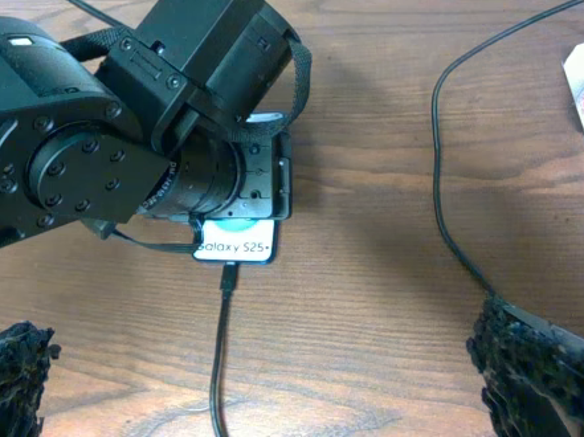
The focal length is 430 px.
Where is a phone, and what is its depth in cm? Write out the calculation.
Position in the image: (239, 237)
Edge pixels: (205, 239), (276, 242)
Apparent span = √((276 − 205)² + (242 − 239)²) = 71 px
Physical span ≈ 6.4 cm
Depth = focal length × physical span / apparent span = 430 × 6.4 / 71 = 38.8 cm
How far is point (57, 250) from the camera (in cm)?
41.8
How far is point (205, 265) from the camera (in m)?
0.383
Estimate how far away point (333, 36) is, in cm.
47.8
